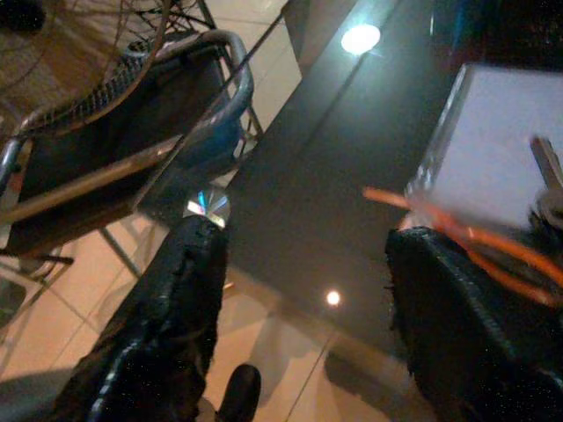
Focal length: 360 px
The image puts the white card seen at 502,145 at a depth of 0.134 metres.
Of the surface at 157,142 and the surface at 468,147, nearest the camera position is the surface at 468,147.
The surface at 191,338 appears at a camera distance of 0.068 metres.
The image puts the surface at 526,204 at a depth of 0.119 metres.
